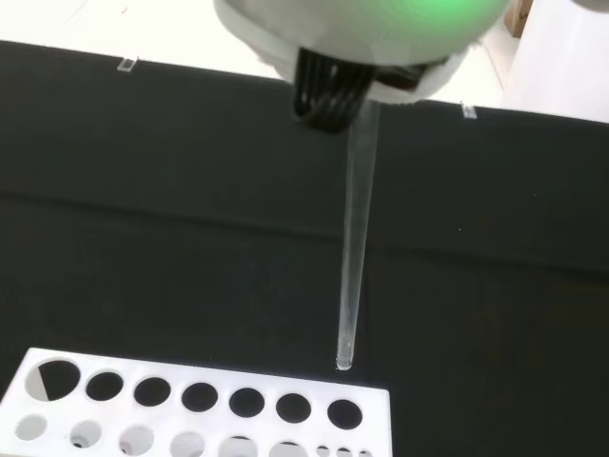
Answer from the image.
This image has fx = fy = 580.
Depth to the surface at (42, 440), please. 32.0 centimetres
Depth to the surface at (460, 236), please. 63.4 centimetres
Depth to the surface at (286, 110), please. 79.9 centimetres
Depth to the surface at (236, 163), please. 68.9 centimetres
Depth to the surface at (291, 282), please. 55.1 centimetres
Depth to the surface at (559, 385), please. 49.7 centimetres
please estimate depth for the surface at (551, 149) 80.0 centimetres
